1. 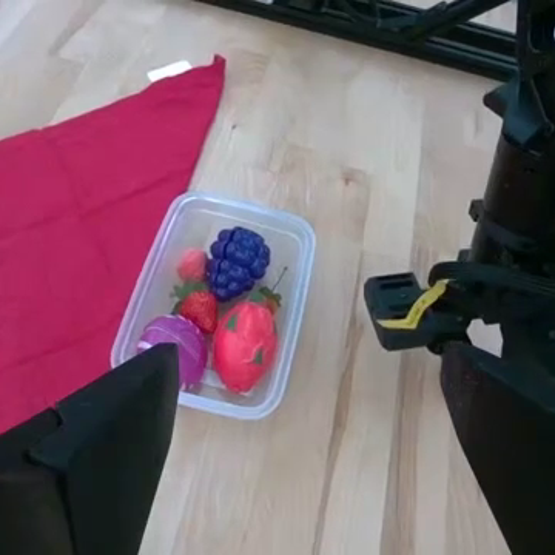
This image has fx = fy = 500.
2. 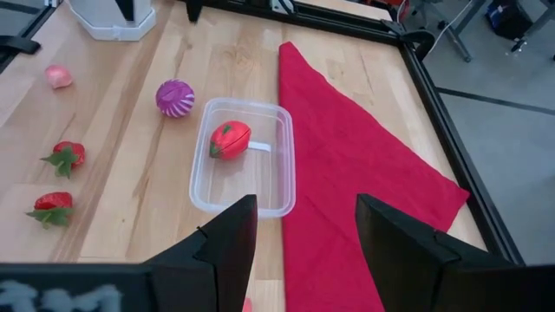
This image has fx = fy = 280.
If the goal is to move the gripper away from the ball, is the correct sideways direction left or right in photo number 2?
Right
